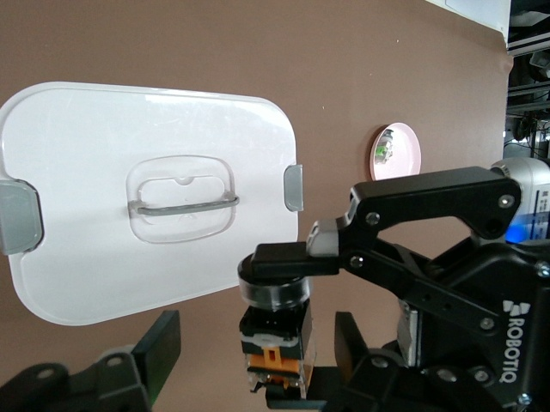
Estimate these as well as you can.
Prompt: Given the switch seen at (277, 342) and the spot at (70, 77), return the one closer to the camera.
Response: the switch seen at (277, 342)

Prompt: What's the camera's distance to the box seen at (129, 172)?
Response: around 340mm

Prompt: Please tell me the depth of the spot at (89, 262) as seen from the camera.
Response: around 328mm

